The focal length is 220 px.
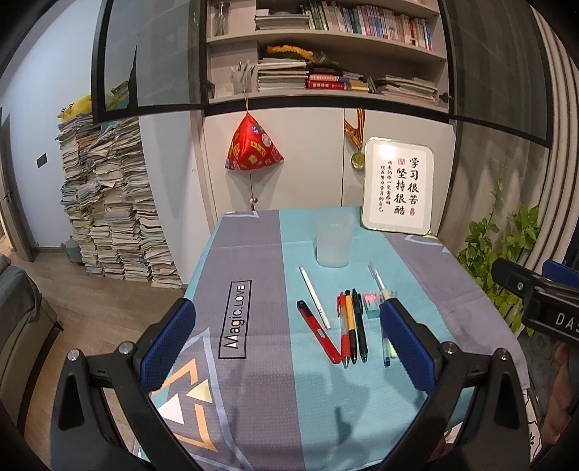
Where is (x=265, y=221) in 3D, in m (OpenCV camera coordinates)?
(-0.069, -0.039, 0.595)

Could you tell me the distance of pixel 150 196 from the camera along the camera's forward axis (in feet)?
2.808

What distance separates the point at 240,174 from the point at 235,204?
128 millimetres

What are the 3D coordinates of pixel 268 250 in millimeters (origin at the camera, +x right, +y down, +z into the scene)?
(-48, 31, 477)

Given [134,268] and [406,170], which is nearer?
[406,170]

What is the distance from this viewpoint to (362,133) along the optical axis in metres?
0.726

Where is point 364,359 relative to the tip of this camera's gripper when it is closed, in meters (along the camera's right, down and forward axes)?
(0.097, 0.126, 0.116)

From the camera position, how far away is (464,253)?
0.555m

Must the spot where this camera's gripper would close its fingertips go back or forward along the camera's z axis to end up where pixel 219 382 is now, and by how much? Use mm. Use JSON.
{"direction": "forward", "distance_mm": 94}

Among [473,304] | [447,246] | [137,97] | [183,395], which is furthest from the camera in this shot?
[447,246]

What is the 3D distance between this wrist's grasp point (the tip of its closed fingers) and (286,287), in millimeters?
255

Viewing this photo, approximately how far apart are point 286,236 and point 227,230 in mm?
160

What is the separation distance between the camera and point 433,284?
1.168 ft

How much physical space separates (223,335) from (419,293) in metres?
0.336

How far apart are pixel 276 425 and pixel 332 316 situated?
0.601 feet

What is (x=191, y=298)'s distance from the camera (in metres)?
0.354

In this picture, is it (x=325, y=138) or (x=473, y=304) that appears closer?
(x=473, y=304)

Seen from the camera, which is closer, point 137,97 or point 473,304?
point 473,304

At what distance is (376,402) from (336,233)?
27.7cm

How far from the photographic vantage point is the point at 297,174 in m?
0.812

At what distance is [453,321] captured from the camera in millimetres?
274

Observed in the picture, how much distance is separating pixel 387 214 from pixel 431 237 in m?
0.139

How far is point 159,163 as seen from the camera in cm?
70.0

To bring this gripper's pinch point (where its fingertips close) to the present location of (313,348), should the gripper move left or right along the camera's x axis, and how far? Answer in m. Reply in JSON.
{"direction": "right", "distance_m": 0.031}

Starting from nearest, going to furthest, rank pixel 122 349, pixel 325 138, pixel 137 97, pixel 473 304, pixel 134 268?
pixel 122 349 → pixel 473 304 → pixel 137 97 → pixel 325 138 → pixel 134 268

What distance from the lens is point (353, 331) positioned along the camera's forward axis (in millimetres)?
284

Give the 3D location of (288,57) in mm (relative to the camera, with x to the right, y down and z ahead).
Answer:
(-7, -699, 663)
